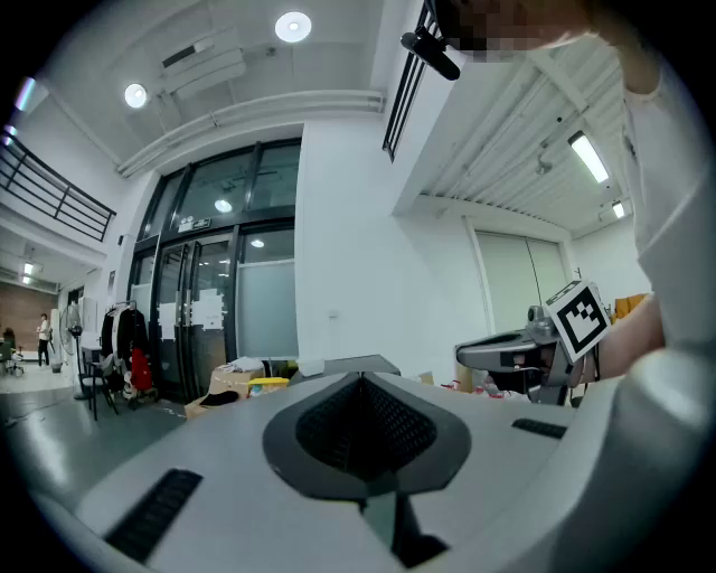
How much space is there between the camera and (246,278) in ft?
6.705

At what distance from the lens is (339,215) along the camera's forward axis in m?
1.954

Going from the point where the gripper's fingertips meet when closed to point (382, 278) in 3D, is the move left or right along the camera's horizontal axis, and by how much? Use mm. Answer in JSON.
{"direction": "right", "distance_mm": 272}

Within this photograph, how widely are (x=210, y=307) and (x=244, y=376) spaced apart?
1.204 meters

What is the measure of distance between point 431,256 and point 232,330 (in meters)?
2.670

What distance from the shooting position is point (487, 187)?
1.754 meters

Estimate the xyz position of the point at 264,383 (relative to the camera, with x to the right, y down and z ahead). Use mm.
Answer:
(-753, 773, 1172)

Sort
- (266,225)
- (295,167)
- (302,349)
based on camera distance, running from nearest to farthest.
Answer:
(302,349) < (266,225) < (295,167)

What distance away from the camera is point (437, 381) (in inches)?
65.61

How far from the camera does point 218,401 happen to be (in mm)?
1101

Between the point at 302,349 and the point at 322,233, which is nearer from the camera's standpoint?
the point at 302,349

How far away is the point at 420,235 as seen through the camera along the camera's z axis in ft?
6.572

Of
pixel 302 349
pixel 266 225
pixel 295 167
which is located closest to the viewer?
pixel 302 349

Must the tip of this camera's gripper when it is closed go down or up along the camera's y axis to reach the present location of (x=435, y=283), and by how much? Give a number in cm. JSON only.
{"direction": "up", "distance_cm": 11.6}

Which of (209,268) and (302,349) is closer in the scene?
(302,349)

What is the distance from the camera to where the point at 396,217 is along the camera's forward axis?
6.627 feet

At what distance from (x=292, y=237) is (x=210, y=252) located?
131.2cm

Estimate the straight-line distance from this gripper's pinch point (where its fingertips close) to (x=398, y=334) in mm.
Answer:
1745

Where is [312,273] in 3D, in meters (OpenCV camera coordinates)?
(-0.478, -0.166, 1.786)

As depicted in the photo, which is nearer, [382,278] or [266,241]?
[382,278]

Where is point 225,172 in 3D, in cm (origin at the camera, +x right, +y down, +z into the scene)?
(-259.4, -229.9, 243.0)

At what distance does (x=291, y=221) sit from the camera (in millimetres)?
2237

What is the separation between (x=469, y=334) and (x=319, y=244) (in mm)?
2093

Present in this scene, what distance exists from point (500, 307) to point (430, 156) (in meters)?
2.268

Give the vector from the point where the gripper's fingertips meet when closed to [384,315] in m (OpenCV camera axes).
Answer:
(0.285, 0.226, 1.660)

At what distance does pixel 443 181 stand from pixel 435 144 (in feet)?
2.790

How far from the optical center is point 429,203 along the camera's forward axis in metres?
2.063
